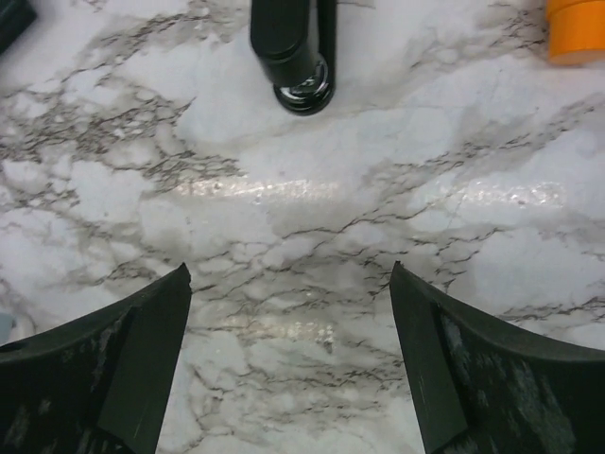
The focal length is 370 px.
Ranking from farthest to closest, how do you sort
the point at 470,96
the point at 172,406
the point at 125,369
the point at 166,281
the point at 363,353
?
the point at 172,406, the point at 363,353, the point at 470,96, the point at 166,281, the point at 125,369

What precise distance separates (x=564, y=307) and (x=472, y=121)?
0.367 feet

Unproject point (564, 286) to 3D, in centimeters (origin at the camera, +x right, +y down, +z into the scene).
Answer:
(13.9, 3.1, 19.7)

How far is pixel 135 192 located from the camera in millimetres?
246

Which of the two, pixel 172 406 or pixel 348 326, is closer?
pixel 348 326

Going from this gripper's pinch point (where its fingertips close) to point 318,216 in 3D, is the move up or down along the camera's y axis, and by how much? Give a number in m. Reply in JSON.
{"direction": "up", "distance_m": 0.027}

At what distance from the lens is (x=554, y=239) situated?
0.196m

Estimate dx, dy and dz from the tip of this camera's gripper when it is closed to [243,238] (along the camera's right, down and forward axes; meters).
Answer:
(-0.032, -0.013, 0.083)

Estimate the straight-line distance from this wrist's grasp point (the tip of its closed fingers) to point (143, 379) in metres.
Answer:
0.064

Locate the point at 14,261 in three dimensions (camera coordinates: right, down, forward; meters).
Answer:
(-0.214, 0.024, 0.270)

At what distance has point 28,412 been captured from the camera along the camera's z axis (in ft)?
0.205

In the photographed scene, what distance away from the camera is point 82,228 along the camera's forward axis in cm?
25.6

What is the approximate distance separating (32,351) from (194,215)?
0.559ft

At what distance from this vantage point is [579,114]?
0.190 meters

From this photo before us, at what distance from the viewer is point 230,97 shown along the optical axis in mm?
228

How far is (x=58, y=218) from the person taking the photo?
10.22 inches

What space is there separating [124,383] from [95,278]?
0.625 feet

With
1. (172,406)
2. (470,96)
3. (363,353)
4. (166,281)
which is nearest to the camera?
(166,281)

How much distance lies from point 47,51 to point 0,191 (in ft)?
0.349

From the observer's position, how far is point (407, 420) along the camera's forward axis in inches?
8.60

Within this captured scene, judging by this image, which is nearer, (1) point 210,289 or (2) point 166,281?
(2) point 166,281

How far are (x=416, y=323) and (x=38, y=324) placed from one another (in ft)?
0.917

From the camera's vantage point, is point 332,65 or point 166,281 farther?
point 332,65

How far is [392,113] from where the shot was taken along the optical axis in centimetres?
20.9

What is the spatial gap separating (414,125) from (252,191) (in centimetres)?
10.2

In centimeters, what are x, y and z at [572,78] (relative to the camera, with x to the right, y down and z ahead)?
(13.8, -7.8, 19.0)

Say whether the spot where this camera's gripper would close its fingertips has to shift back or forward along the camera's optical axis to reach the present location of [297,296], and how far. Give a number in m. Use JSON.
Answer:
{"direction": "forward", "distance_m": 0.078}
